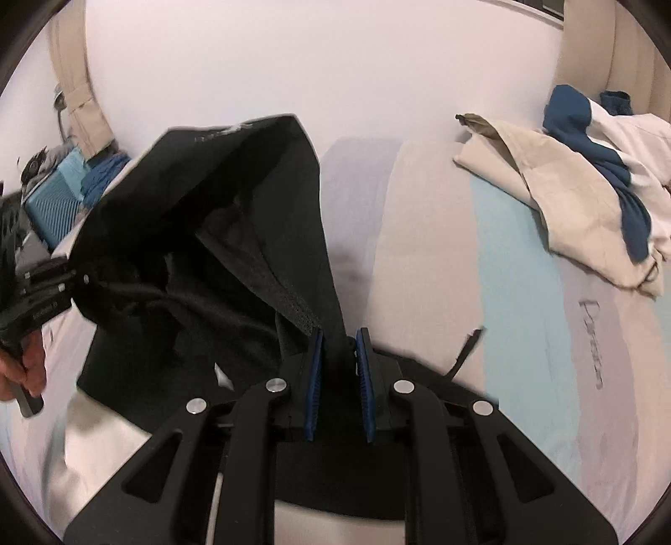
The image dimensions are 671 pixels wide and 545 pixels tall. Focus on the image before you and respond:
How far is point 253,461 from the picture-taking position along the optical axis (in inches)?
1.68

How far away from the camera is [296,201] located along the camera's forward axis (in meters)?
0.167

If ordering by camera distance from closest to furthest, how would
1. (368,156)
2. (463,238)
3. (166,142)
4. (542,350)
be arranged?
(166,142)
(542,350)
(463,238)
(368,156)

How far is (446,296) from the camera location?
0.957 feet

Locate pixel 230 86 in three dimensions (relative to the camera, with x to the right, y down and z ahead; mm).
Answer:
(-306, -500, 505)

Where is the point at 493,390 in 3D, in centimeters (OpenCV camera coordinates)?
(15.5, 12.2, 21.7)

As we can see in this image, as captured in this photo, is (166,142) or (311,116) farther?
(311,116)

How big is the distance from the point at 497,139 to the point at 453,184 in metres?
0.143

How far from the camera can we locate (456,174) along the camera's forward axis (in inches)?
16.16

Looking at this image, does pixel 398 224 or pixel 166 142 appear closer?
pixel 166 142

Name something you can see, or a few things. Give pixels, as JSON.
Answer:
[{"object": "crumpled blue cloth", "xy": [101, 175]}, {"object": "ribbed blue box", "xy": [54, 206]}]

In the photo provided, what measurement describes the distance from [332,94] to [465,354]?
58.3 centimetres

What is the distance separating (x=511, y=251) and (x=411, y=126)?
37.5 centimetres

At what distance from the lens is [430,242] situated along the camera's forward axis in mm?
339

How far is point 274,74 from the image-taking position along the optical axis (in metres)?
0.471

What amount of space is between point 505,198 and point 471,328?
250 mm

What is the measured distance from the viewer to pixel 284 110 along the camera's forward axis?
21.50 inches

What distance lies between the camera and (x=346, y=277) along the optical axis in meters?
0.321
